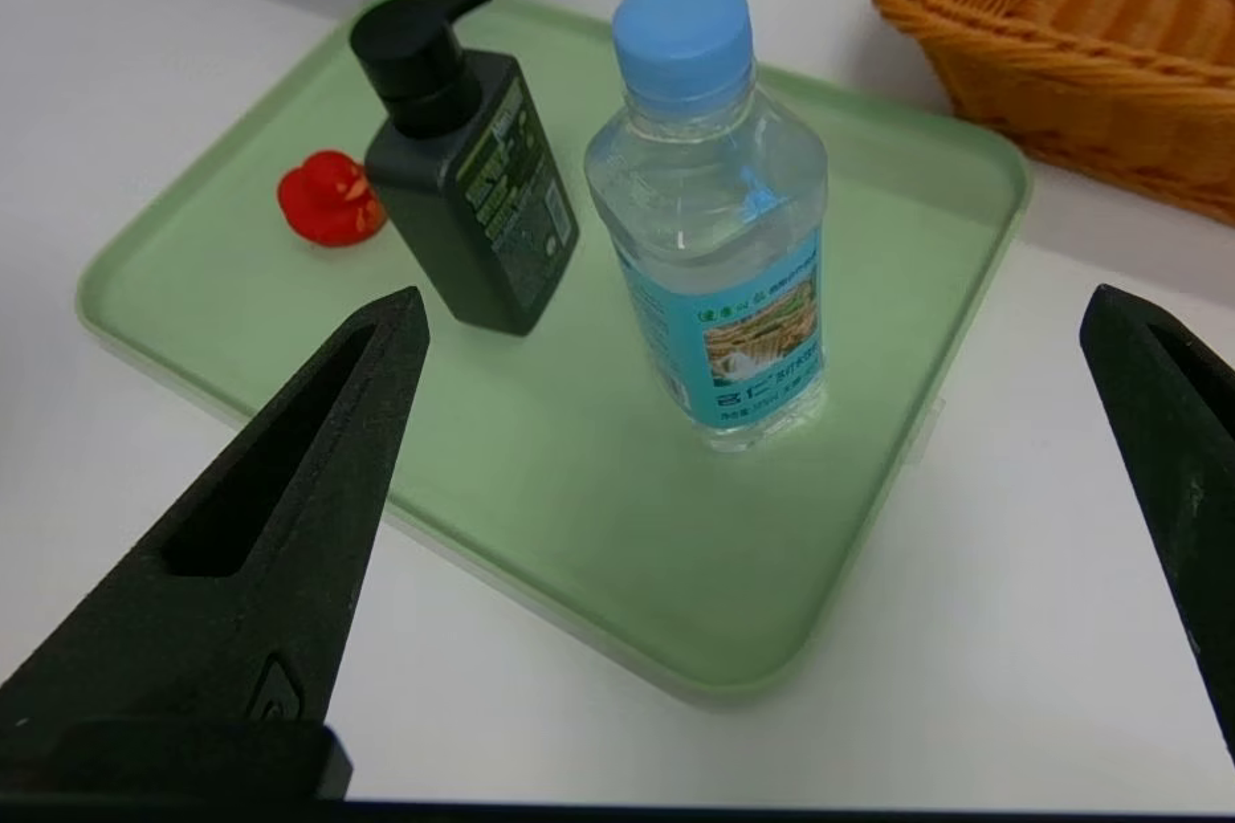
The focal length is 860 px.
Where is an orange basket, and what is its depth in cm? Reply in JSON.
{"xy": [1227, 32], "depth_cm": 40.5}
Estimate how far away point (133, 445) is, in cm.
37.1
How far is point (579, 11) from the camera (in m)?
0.483
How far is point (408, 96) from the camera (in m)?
0.274
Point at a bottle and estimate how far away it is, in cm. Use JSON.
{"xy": [708, 162], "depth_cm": 22.4}
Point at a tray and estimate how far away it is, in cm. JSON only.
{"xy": [679, 546], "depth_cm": 31.2}
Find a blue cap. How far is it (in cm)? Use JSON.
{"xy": [679, 23], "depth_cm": 20.4}
